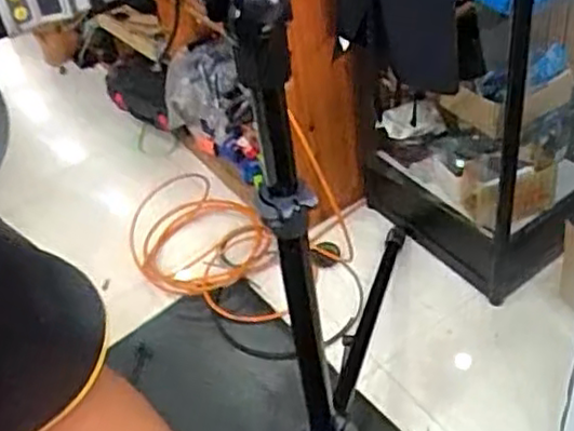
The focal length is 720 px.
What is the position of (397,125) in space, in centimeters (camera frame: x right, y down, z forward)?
(28.1, -22.8, 181.3)

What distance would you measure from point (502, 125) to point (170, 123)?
3.897 feet

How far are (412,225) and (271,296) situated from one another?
419 mm

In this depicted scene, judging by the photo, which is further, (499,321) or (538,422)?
(499,321)

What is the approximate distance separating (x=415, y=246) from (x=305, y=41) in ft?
2.043

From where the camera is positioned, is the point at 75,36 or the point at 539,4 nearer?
the point at 539,4

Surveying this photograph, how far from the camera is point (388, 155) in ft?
6.245

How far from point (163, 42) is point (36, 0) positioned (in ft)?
5.161

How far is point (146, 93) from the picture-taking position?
7.657 ft

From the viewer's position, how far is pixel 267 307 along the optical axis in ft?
6.104

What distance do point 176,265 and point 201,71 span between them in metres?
0.532

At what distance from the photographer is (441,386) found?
166.5cm

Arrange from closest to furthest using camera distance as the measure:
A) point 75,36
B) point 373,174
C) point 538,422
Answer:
point 538,422
point 373,174
point 75,36

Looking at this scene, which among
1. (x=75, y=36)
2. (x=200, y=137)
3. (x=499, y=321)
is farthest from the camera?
(x=75, y=36)

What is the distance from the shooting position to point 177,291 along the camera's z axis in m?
1.967

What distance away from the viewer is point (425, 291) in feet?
5.985

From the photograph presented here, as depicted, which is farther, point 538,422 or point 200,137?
point 200,137

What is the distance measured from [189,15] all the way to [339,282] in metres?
0.802

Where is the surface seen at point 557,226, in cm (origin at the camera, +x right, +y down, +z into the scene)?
(66.8, 2.8, 174.1)

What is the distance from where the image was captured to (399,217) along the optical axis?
197.1cm

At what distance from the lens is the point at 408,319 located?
5.838 feet

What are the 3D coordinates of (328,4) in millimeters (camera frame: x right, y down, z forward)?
(93, -478, 1609)

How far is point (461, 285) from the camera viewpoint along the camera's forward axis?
184.8 centimetres
